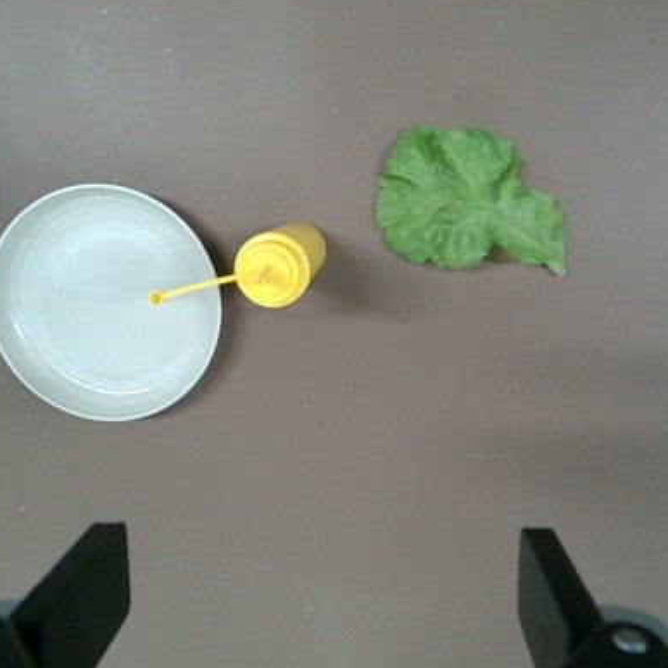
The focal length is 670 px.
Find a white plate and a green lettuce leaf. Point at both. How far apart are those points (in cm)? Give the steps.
White plate: pixel (80, 261), depth: about 56.0 cm
Green lettuce leaf: pixel (456, 201), depth: about 53.4 cm
Offset in the image plane: about 31.6 cm
Depth offset = 56.0 - 53.4 = 2.6 cm
Distance = sqrt(offset in the image plane^2 + depth offset^2) = sqrt(31.6^2 + 2.6^2) = 31.7 cm
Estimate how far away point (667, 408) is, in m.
0.57
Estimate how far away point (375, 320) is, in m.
0.57
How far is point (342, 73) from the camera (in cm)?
53.5
